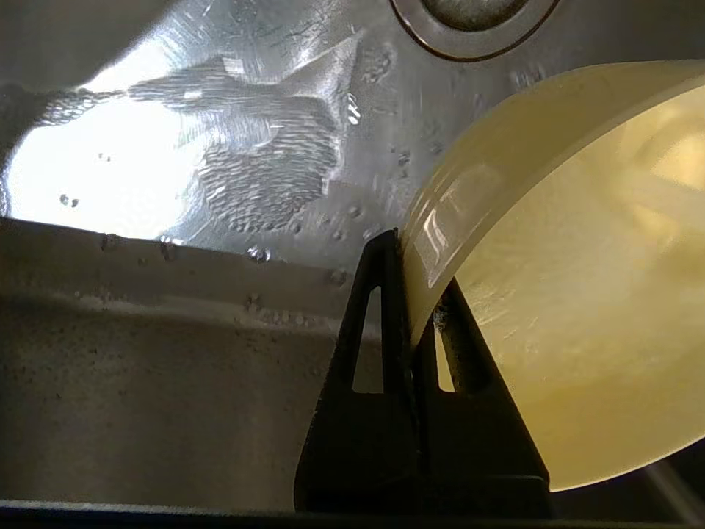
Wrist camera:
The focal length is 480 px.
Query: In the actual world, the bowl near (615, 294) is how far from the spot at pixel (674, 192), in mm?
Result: It comes to 38 millimetres.
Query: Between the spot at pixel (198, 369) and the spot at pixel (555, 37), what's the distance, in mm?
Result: Roughly 306 millimetres.
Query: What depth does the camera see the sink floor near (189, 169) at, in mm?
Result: It's 283 millimetres away.
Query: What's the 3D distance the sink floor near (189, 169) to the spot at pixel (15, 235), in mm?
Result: About 105 millimetres apart.
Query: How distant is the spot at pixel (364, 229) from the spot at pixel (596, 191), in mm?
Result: It's about 193 millimetres.
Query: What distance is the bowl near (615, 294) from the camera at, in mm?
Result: It's 164 millimetres away.
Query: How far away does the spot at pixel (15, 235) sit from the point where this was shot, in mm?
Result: 272 millimetres, roughly.
